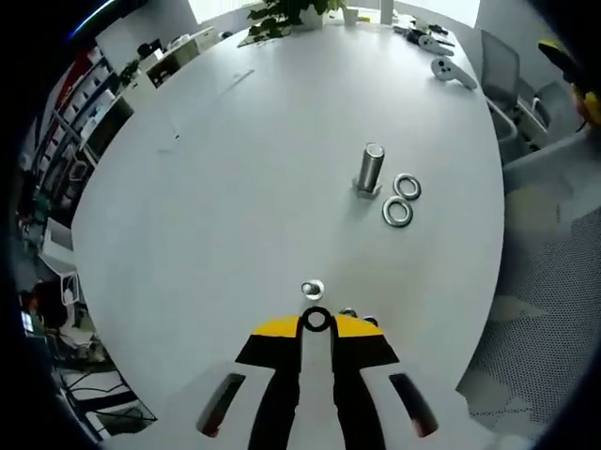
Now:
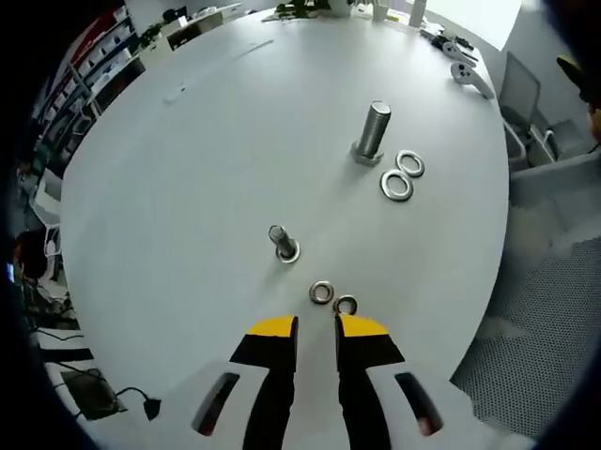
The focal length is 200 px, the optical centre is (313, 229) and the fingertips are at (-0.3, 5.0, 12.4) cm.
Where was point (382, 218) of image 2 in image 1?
[387, 245]
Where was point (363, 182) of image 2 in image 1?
[367, 214]
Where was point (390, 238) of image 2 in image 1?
[396, 261]
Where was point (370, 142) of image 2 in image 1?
[368, 179]
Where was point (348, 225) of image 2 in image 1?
[359, 257]
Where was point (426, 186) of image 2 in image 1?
[424, 205]
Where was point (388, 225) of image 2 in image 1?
[393, 250]
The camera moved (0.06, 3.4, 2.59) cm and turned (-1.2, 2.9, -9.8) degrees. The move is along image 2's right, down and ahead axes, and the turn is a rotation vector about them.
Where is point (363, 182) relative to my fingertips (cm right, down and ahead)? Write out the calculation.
In image 1: (367, 214)
Lens distortion: too large to triangulate
Depth ≈ 18.2 cm
Right of the camera ≈ 4.8 cm
Down from the camera ≈ -4.5 cm
From the fingertips = (right, down, depth) - fingertips = (4.8, -4.5, 18.2) - (-0.3, 5.0, 12.4) = (5.1, -9.5, 5.8) cm
Between the fingers? no
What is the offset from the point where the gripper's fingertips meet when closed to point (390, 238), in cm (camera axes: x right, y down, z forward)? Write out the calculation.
In image 1: (396, 261)
Lens distortion: too large to triangulate
Depth ≈ 16.6 cm
Right of the camera ≈ 6.8 cm
Down from the camera ≈ 0.8 cm
From the fingertips = (right, down, depth) - fingertips = (6.8, 0.8, 16.6) - (-0.3, 5.0, 12.4) = (7.1, -4.2, 4.2) cm
Between the fingers? no
